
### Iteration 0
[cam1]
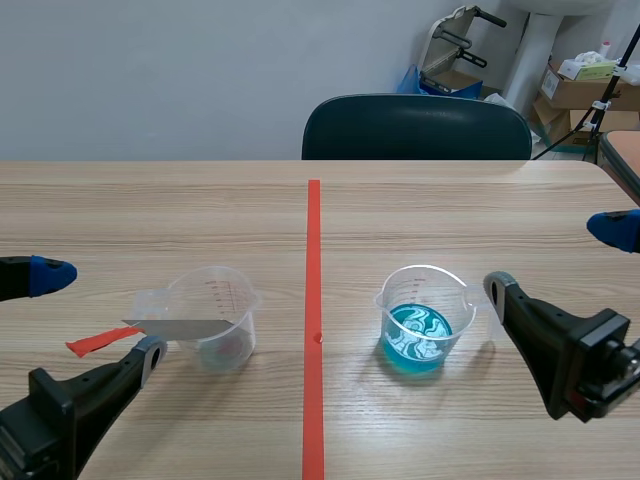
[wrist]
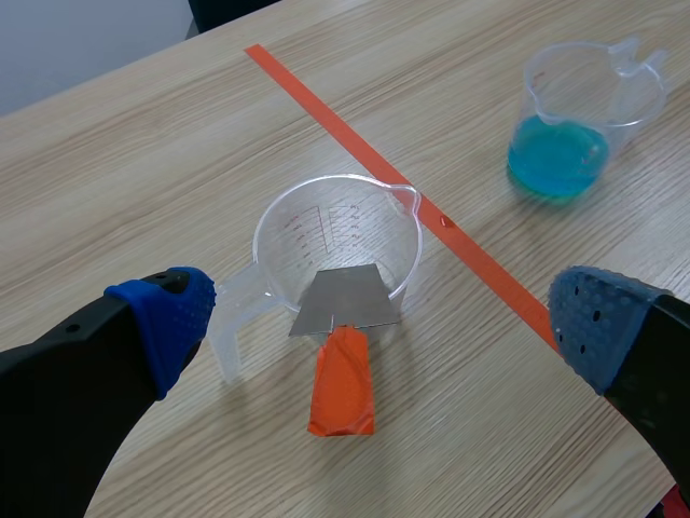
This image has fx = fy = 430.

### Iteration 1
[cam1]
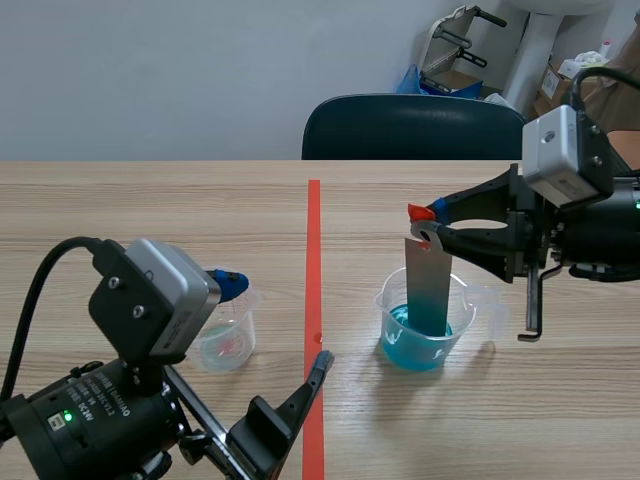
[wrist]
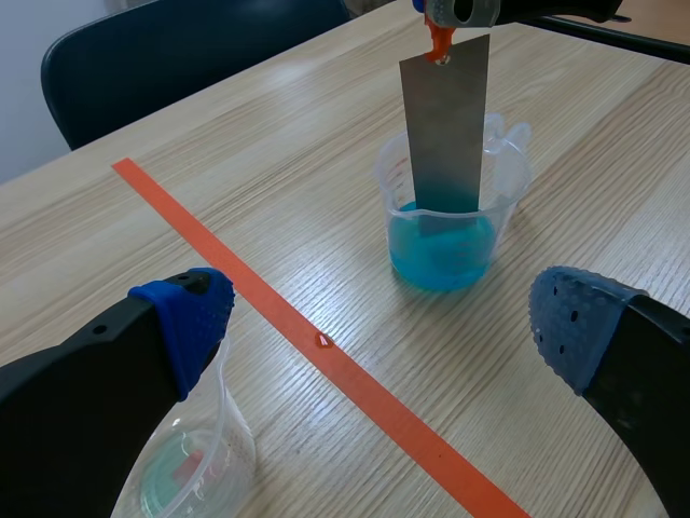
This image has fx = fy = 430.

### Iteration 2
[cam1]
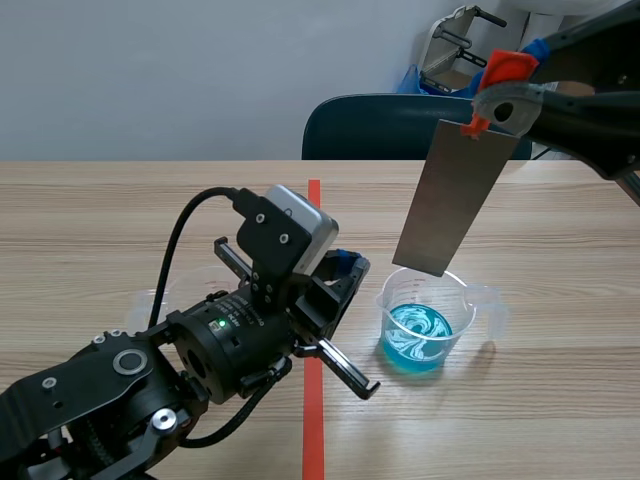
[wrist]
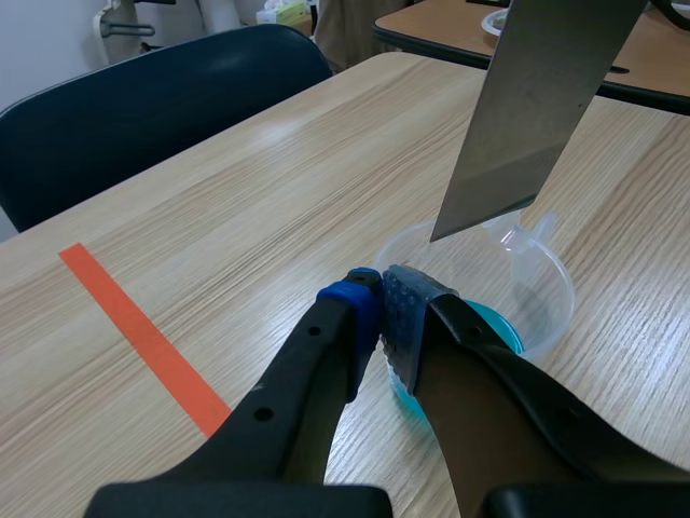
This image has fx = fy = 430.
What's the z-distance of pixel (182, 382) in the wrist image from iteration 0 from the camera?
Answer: The depth is 286 mm.
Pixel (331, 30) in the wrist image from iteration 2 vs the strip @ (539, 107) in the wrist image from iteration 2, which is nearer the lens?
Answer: The strip @ (539, 107) in the wrist image from iteration 2 is nearer the lens.
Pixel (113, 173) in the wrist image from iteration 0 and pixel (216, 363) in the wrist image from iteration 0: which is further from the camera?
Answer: Pixel (113, 173) in the wrist image from iteration 0 is the more distant one.
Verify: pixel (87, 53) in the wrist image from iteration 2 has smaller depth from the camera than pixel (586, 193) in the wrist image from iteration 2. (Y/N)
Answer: N
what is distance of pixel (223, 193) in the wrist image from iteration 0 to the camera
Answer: I'd estimate 371 mm.
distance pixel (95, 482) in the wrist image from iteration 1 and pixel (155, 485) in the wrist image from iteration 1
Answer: Roughly 192 mm in a straight line.
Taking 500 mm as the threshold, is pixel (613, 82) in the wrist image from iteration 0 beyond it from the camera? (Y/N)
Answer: N
